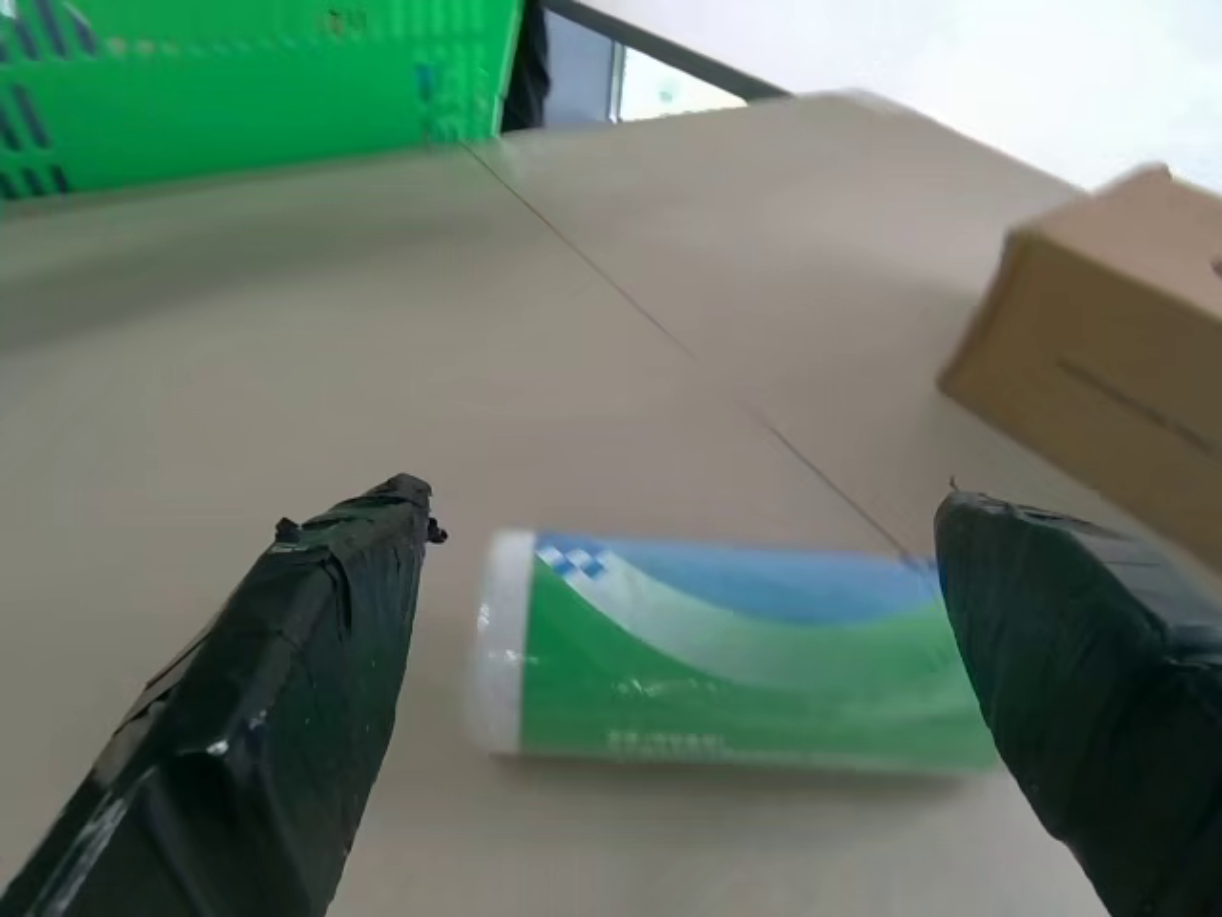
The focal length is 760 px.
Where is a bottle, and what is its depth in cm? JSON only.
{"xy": [736, 648], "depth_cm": 17.8}
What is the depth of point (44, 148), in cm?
39.6
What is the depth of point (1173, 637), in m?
0.06
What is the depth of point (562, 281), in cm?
37.8
